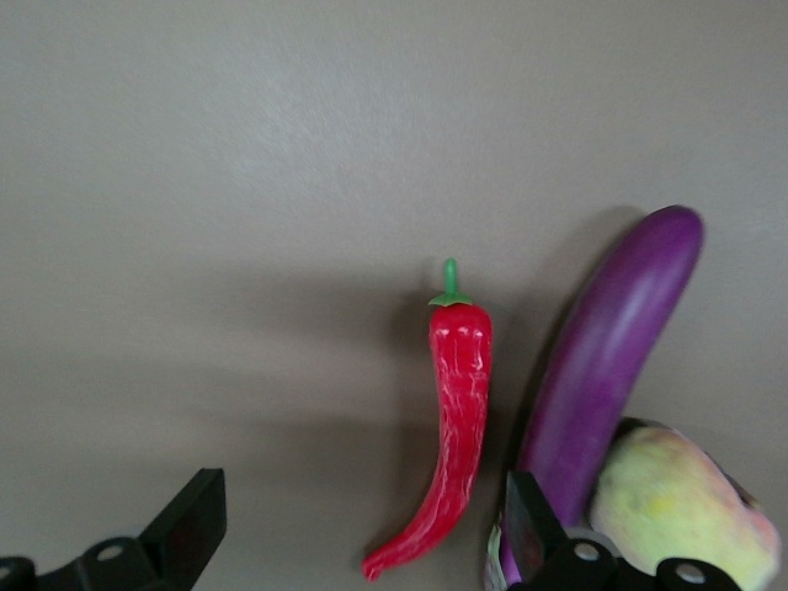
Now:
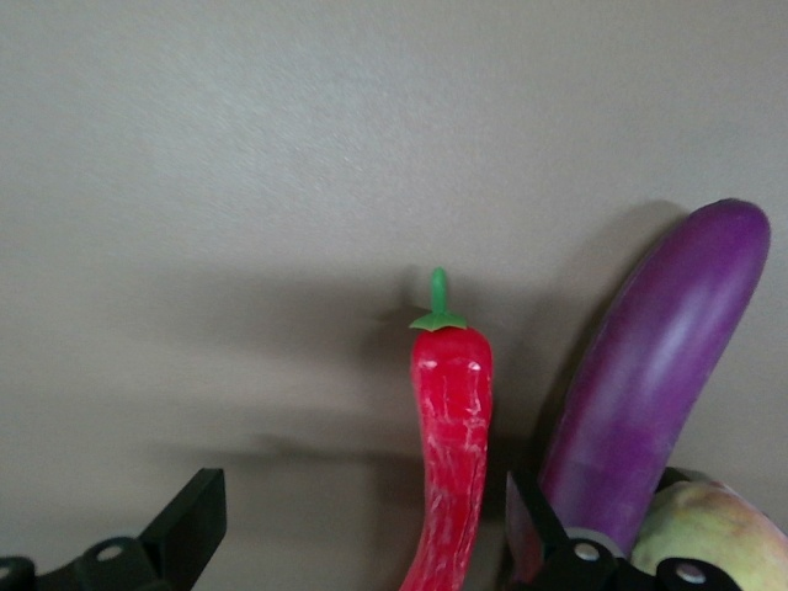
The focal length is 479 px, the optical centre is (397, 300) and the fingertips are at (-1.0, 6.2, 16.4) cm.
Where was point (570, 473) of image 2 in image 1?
[551, 415]
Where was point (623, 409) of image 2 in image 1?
[591, 365]
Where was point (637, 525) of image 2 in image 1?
[601, 453]
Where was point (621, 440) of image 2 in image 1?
[588, 388]
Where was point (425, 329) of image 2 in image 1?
[440, 305]
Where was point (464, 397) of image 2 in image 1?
[470, 355]
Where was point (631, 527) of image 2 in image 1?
[596, 456]
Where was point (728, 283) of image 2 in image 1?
[669, 271]
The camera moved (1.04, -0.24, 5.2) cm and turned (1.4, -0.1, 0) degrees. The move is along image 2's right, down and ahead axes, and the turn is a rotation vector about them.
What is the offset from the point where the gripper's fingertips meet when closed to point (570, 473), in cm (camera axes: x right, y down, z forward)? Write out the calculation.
Same point in image 1: (551, 415)
Lens distortion: small
Without the rotation = (551, 415) rotated by (-1.4, 0.1, 0) degrees = (553, 428)
Disparity in y = 428 − 473 = -45 px
Pixels from centre = 428 − 300 = 128 px
Depth = (focal length × move down − pixels from centre × move ahead) / disparity = (479 × (-0.24) − 128 × 5.2) / (-45) = (-114.96 − 665.6) / (-45) = -780.56 / (-45) = 17.3 cm
Right of the camera = (x − centre x) × depth / focal length = (570 − 397) × 17.3 / 479 = 6.2 cm
Down from the camera = (y − centre y) × depth / focal length = (473 − 300) × 17.3 / 479 = 6.2 cm
From the fingertips = (right, down, depth) − fingertips = (6.2, 6.2, 17.3) − (-1.0, 6.2, 16.4) = (7.2, 0.0, 0.9) cm
Would the fingertips close on that exact spot? no
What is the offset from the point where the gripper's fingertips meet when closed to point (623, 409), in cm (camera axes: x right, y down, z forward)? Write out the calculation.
Same point in image 1: (591, 365)
Lens distortion: small
Without the rotation = (591, 365) rotated by (-1.4, 0.1, 0) degrees = (593, 377)
Disparity in y = 377 − 409 = -32 px
Pixels from centre = 377 − 300 = 77 px
Depth = (focal length × move down − pixels from centre × move ahead) / disparity = (479 × (-0.24) − 77 × 5.2) / (-32) = (-114.96 − 400.4) / (-32) = -515.36 / (-32) = 16.1 cm
Right of the camera = (x − centre x) × depth / focal length = (623 − 397) × 16.1 / 479 = 7.6 cm
Down from the camera = (y − centre y) × depth / focal length = (409 − 300) × 16.1 / 479 = 3.7 cm
From the fingertips = (right, down, depth) − fingertips = (7.6, 3.7, 16.1) − (-1.0, 6.2, 16.4) = (8.6, -2.5, -0.3) cm
Would the fingertips close on that exact spot? no
